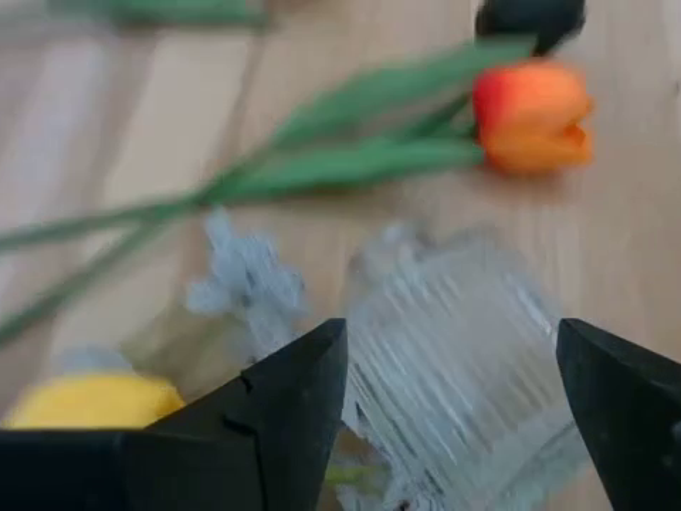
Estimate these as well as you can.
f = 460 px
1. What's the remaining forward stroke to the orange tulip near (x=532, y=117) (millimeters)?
76
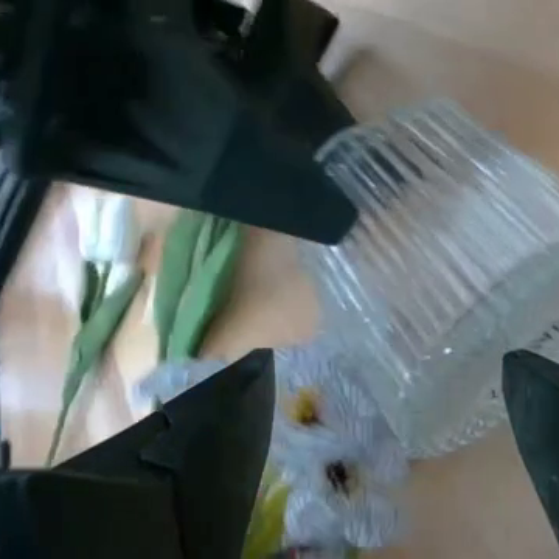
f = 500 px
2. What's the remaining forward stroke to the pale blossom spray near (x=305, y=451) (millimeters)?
10
